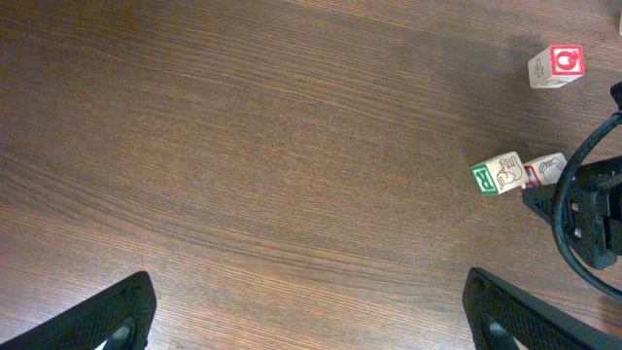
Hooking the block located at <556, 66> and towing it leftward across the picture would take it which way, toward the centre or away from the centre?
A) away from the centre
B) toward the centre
B)
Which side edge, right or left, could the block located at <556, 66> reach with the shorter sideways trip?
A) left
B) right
B)
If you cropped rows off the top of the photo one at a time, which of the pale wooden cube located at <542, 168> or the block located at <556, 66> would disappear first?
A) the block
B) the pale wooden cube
A)
